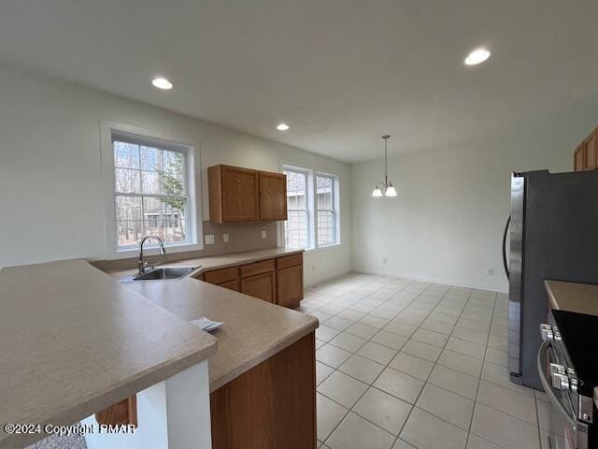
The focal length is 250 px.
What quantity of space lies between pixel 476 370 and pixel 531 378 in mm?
369

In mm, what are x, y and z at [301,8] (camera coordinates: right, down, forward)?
(15, -1346, 1544)

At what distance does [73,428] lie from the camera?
104 cm

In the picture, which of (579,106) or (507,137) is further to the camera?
(507,137)

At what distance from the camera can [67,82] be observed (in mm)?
2287

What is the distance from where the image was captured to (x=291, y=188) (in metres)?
4.91

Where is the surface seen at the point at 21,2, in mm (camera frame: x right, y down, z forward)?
(-1621, -1294, 1440)

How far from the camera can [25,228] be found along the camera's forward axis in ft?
6.88

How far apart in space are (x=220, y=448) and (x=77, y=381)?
618mm

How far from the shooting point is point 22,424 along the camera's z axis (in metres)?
0.42

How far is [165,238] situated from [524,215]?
3644mm

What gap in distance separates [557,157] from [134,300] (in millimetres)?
5471

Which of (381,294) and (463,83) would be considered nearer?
(463,83)

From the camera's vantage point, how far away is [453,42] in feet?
6.08

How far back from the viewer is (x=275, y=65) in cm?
211

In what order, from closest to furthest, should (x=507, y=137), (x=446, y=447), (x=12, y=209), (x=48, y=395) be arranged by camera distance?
(x=48, y=395) → (x=446, y=447) → (x=12, y=209) → (x=507, y=137)

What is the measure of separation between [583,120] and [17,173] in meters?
6.52

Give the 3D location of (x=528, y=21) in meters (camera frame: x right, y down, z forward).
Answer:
(1.53, -1.36, 1.65)

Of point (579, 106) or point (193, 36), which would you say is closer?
point (193, 36)

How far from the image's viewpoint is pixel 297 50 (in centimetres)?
193

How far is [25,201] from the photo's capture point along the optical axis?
210 cm

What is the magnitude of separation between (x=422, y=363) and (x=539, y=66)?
2.88 metres

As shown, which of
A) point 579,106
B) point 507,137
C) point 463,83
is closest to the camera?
point 463,83
